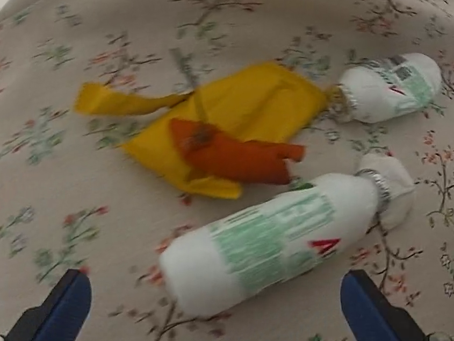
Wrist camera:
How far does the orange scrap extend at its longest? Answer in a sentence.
It's about 6.0 cm long.
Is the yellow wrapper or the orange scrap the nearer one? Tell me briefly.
The orange scrap.
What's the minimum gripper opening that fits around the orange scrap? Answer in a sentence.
I'd put it at 2.1 cm.
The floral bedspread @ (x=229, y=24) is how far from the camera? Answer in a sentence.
I'd say 21.5 cm.
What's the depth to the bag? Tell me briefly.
About 20.4 cm from the camera.
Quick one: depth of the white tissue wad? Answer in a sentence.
I'd say 16.6 cm.
